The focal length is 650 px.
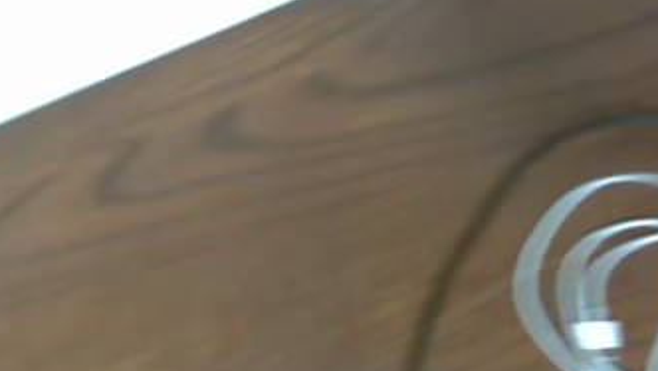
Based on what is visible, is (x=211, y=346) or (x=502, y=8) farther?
(x=502, y=8)

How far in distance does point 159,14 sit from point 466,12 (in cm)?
20.5

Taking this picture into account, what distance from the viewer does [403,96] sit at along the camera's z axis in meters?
0.43

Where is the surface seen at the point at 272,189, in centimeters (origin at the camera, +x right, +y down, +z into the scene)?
(-3.8, 0.3, 42.7)

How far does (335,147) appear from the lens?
0.43 m

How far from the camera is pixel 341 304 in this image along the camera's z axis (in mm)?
389

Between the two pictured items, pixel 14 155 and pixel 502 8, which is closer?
pixel 502 8

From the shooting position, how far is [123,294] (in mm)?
419

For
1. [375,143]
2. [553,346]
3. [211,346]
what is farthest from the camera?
[375,143]

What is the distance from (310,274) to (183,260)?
0.287ft

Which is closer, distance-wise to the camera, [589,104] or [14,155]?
[589,104]

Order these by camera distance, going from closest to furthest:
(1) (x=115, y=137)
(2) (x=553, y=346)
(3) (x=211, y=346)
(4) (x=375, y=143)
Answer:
1. (2) (x=553, y=346)
2. (3) (x=211, y=346)
3. (4) (x=375, y=143)
4. (1) (x=115, y=137)

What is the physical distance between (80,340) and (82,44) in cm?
20.9

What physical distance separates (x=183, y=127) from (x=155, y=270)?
106mm

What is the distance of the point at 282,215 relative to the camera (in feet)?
1.37

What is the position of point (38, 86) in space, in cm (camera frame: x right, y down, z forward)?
(-22.1, -7.6, 47.0)

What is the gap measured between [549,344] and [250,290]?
173mm

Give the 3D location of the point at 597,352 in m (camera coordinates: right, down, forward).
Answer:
(0.138, 0.088, 0.355)

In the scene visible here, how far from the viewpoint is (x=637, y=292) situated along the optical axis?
14.28 inches

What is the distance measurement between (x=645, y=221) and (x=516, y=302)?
0.08m

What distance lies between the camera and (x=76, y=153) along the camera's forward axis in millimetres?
468

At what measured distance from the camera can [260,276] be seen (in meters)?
0.41

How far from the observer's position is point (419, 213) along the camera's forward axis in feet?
1.32
